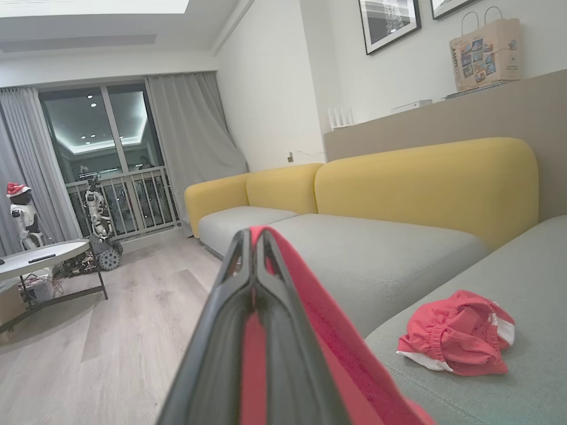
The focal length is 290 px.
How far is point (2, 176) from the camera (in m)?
2.867
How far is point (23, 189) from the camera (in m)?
2.656
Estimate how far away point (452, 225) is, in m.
1.201
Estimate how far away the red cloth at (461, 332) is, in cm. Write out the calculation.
True size ≈ 13.2 cm
Edges: (449, 366), (477, 294)
Apparent size = √((477 − 449)² + (366 − 294)²) = 77 px
Distance = focal length × true size / apparent size = 290 × 13.2 / 77 = 49.7 cm
